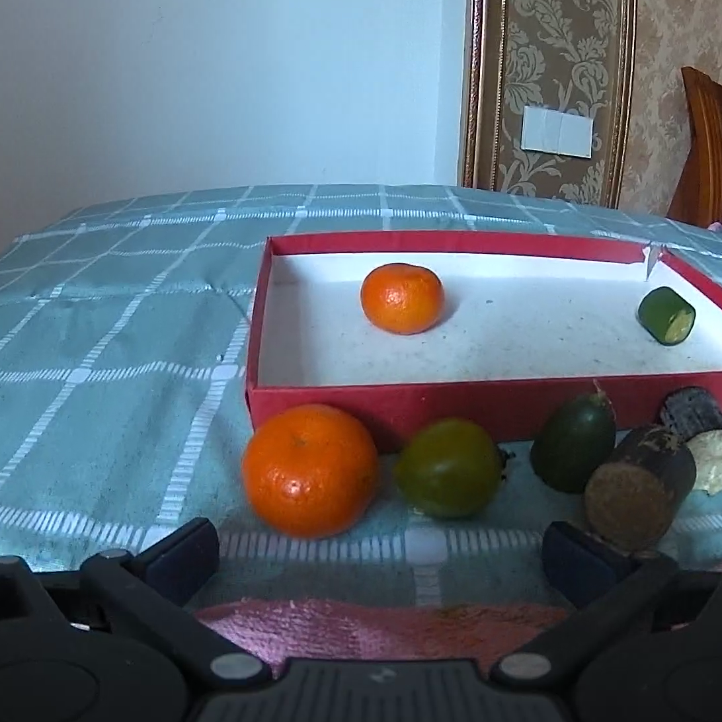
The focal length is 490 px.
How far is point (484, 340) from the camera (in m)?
0.271
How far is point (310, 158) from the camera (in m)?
0.823
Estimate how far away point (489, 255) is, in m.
0.344
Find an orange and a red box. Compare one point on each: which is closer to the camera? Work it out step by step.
Orange: pixel (312, 462), depth ≈ 14.2 cm
Red box: pixel (539, 322), depth ≈ 29.6 cm
Depths: 14.2 < 29.6
Closer: orange
